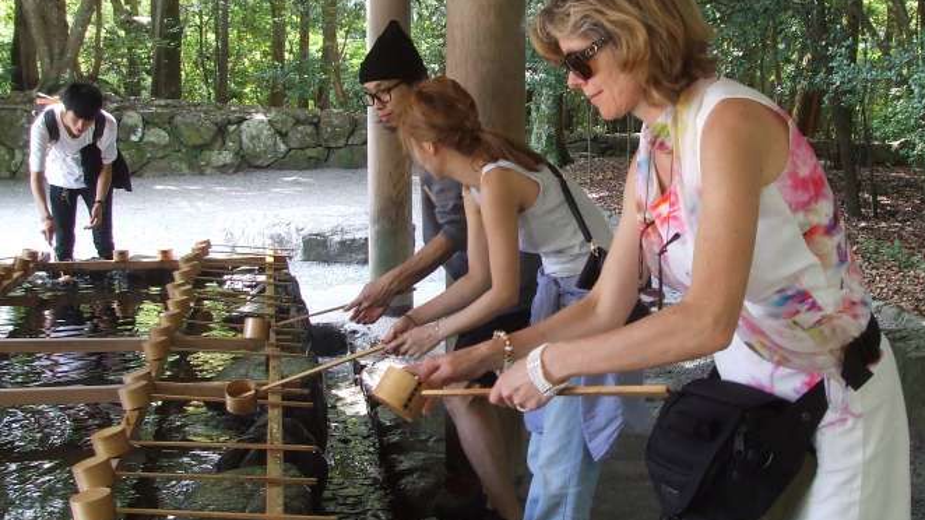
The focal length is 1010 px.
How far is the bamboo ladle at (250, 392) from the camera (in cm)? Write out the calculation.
Edge pixels: (224, 390), (382, 351)
True span: about 36.9 cm
Span in the image = sqrt((382 - 224)^2 + (390 - 351)^2) = 163 px
Distance = focal length * true span / span in the image = 1010 * 36.9 / 163 = 228.6 cm
